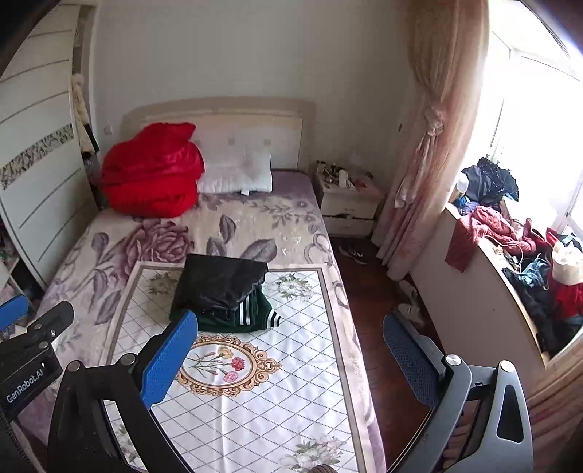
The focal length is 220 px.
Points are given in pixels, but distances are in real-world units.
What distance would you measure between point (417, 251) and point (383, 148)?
1.027 meters

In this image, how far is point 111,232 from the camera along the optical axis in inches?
47.00

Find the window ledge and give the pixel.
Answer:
[489,247]

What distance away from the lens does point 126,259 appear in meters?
1.051

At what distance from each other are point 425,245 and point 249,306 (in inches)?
57.19

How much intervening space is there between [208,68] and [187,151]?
2.548ft

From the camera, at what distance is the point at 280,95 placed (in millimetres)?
1507

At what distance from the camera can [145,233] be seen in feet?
4.017

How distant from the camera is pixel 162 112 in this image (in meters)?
1.489

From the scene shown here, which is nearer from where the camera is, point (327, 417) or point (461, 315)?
point (327, 417)

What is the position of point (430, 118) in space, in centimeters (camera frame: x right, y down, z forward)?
(91.2, -83.1, 102.4)

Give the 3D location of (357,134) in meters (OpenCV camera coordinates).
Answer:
(0.629, -1.033, 1.761)

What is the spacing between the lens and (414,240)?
1508 millimetres

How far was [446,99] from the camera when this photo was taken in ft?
3.006

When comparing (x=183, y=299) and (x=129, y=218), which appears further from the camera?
(x=129, y=218)

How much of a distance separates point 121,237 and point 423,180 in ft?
6.695

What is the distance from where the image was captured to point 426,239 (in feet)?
4.909

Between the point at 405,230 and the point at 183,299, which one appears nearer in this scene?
the point at 183,299
